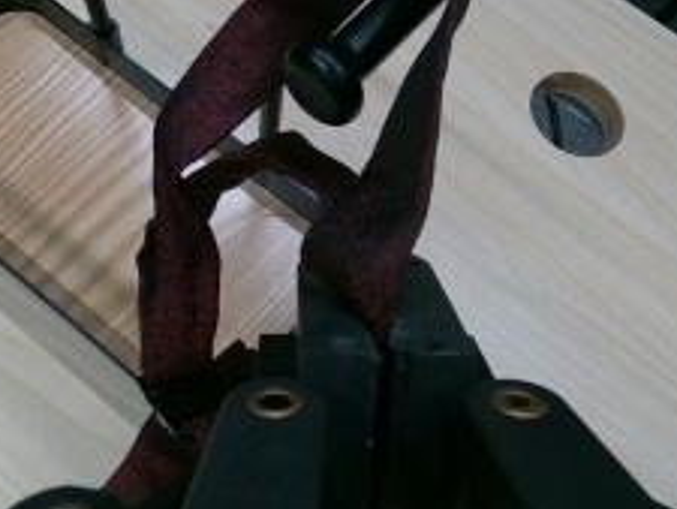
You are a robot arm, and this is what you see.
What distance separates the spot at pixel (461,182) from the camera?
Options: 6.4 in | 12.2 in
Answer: 12.2 in
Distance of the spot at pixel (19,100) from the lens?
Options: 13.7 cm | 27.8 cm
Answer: 27.8 cm
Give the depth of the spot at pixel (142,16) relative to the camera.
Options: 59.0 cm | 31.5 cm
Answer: 31.5 cm
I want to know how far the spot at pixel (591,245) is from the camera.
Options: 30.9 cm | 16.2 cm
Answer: 30.9 cm
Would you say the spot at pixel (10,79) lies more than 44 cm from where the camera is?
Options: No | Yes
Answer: No
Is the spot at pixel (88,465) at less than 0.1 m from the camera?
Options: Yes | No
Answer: No
